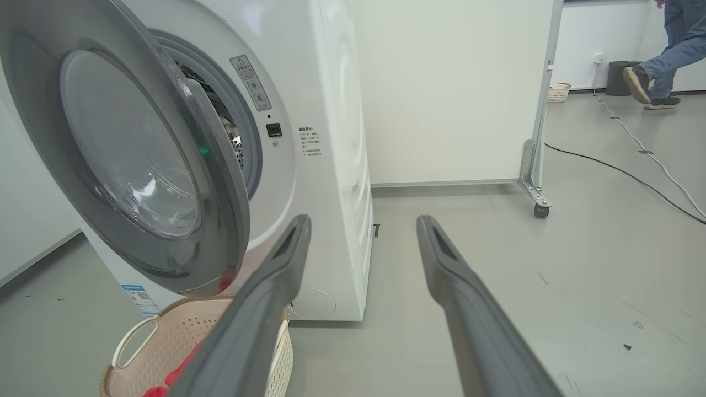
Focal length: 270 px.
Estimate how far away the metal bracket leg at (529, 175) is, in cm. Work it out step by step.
Real size ≈ 24.6 cm
Endpoints: (523, 150), (541, 217)
Apparent size = √((541 − 523)² + (217 − 150)²) = 69 px
Distance = focal length × real size ÷ apparent size = 270 × 24.6 ÷ 69 = 96.3 cm
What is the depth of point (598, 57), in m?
2.35
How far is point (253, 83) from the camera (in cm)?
38.8
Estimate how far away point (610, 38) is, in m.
2.26
